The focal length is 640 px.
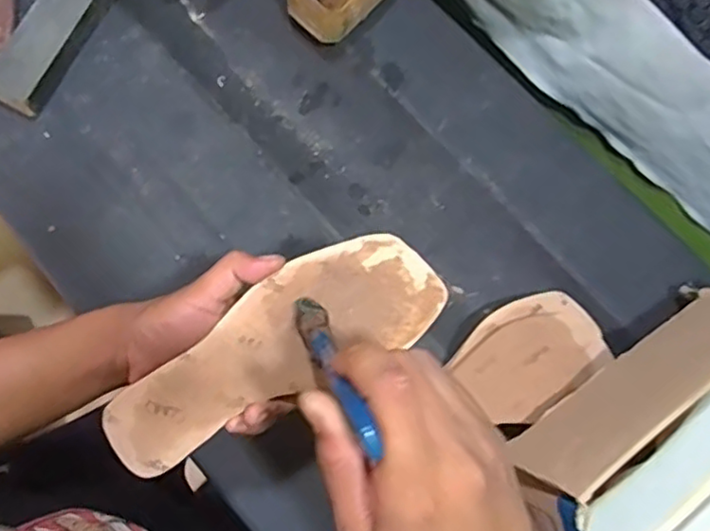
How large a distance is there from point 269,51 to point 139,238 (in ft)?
0.794

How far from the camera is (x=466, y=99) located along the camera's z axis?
64.4 centimetres

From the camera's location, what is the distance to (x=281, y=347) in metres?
0.405

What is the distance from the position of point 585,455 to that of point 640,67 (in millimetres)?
544

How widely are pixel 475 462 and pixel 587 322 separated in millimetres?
368

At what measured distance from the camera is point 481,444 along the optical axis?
0.279 m

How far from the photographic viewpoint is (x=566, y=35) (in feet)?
2.783

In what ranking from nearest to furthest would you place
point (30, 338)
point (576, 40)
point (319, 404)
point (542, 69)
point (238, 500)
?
point (319, 404) → point (30, 338) → point (238, 500) → point (576, 40) → point (542, 69)

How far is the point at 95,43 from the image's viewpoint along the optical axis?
61.5cm

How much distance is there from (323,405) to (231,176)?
1.210 ft

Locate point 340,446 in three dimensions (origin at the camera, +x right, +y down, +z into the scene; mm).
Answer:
(-7, 76, 274)

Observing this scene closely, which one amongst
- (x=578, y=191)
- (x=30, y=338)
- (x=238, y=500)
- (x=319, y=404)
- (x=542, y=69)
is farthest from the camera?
(x=542, y=69)

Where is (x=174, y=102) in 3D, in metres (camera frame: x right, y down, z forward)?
(-0.178, -0.161, 0.613)

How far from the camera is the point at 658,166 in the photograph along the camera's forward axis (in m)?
0.910

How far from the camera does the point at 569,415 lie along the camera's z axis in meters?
0.504

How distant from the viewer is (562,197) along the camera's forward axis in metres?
0.630

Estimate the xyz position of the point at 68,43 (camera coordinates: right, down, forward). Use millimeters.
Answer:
(-276, -215, 588)

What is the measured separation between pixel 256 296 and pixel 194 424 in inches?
3.70

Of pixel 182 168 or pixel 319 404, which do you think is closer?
pixel 319 404

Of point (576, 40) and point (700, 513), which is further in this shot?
point (576, 40)

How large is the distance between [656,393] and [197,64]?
50.2 cm

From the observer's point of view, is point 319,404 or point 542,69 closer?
point 319,404

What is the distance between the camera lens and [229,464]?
1.818 ft
